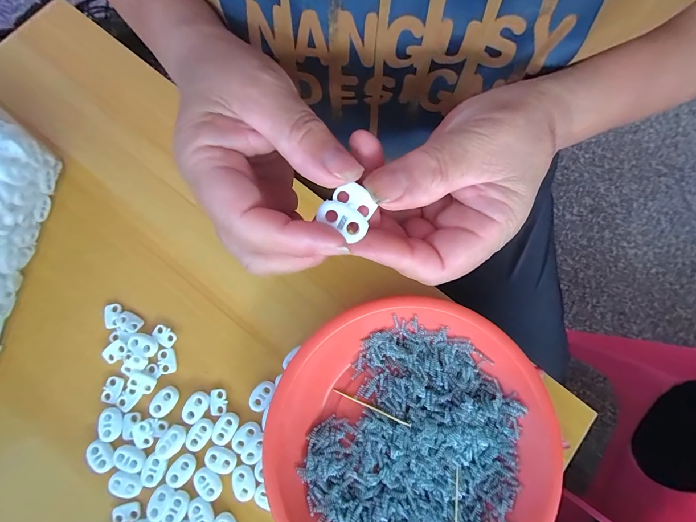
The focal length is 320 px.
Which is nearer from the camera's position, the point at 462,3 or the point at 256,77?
the point at 256,77

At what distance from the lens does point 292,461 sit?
0.709 feet

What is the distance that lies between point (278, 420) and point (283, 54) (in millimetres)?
233

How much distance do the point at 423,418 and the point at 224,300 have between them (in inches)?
6.88

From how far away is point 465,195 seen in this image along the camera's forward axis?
144mm

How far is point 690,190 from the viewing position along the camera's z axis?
0.877 meters

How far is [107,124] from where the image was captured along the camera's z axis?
281 millimetres

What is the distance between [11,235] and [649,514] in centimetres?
71.0

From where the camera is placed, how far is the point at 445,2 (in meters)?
0.157

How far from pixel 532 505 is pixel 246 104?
0.949 feet

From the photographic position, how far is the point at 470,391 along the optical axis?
0.233 metres

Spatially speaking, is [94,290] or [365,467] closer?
[365,467]

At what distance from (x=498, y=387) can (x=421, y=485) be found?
0.286ft

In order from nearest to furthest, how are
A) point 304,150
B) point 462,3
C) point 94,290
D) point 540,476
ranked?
1. point 304,150
2. point 462,3
3. point 540,476
4. point 94,290

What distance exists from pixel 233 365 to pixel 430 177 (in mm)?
200

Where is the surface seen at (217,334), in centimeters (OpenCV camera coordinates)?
(-10.1, 5.7, 24.5)

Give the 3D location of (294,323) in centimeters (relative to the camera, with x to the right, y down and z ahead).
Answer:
(-4.2, 4.9, 24.8)

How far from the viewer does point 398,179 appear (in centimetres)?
12.9

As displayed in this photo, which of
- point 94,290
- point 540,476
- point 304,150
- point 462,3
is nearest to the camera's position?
point 304,150

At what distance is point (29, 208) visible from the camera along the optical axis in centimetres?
23.6

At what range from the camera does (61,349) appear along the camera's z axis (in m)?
0.245

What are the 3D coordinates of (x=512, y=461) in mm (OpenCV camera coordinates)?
(116, 140, 221)
